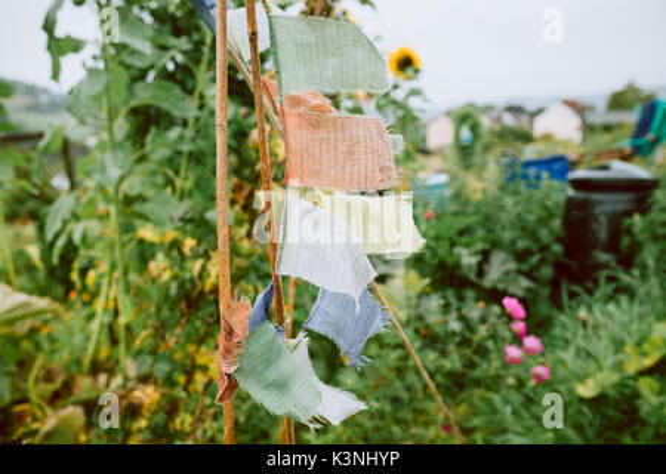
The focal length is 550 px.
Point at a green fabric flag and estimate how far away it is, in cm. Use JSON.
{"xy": [324, 57], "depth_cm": 72.9}
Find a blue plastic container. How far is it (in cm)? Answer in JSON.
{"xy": [540, 169], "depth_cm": 382.5}
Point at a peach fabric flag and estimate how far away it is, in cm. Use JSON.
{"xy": [333, 145], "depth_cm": 77.0}
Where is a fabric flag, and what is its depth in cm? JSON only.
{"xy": [290, 379], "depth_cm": 77.4}
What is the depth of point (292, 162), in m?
0.765
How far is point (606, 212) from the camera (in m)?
3.050
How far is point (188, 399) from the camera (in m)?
1.662
